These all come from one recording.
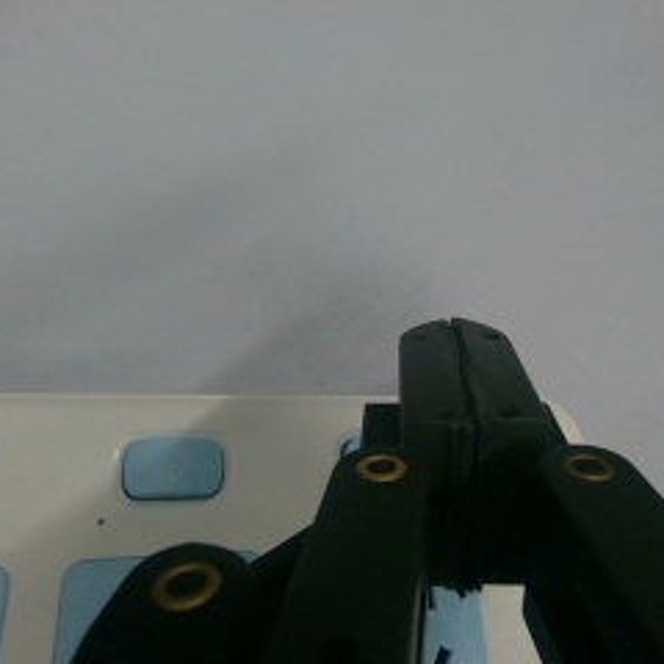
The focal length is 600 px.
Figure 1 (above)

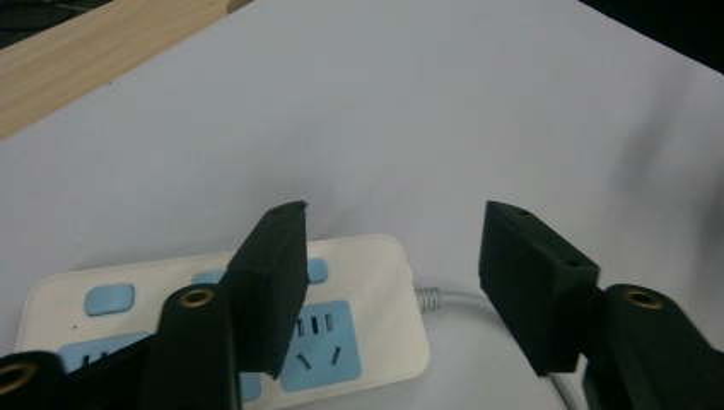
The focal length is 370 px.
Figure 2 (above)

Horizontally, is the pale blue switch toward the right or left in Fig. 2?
Left.
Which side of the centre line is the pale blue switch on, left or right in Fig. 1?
Left.
